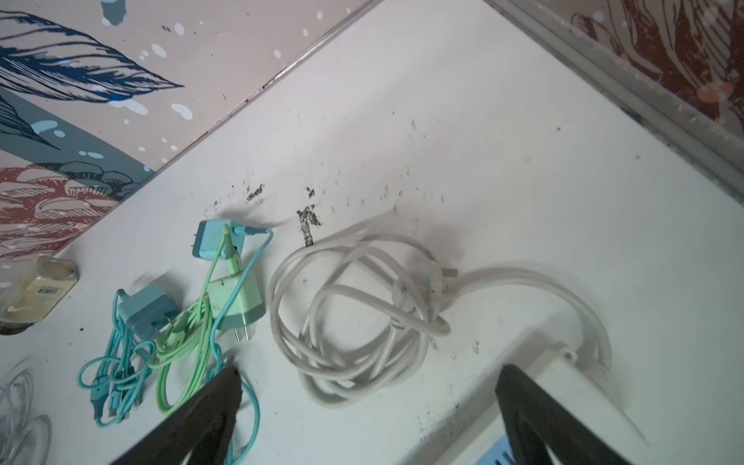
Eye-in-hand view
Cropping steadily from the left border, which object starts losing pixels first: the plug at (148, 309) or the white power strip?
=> the plug
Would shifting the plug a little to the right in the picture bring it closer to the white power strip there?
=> yes
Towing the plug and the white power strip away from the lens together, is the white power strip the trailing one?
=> yes
